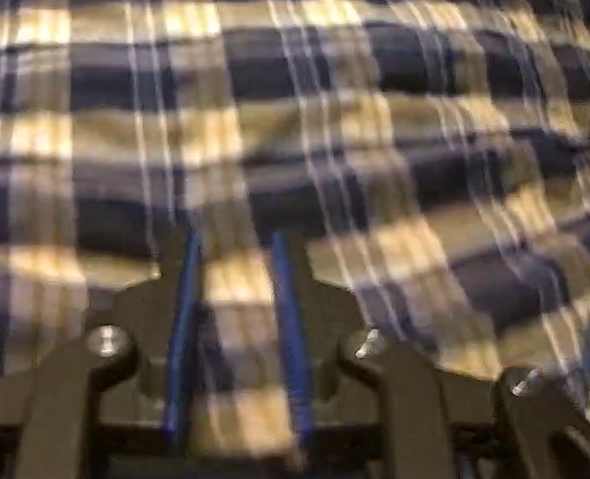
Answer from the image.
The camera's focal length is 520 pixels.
Depth check: which is nearer the camera, the surface at column 155, row 19 or the surface at column 56, row 267?
=> surface at column 56, row 267
Depth check: which is nearer the camera, the surface at column 396, row 98 or the surface at column 261, row 258?
=> surface at column 261, row 258
What's the camera depth reading for the surface at column 420, row 123? (Unit: cm) A rough figure will do.
=> 15
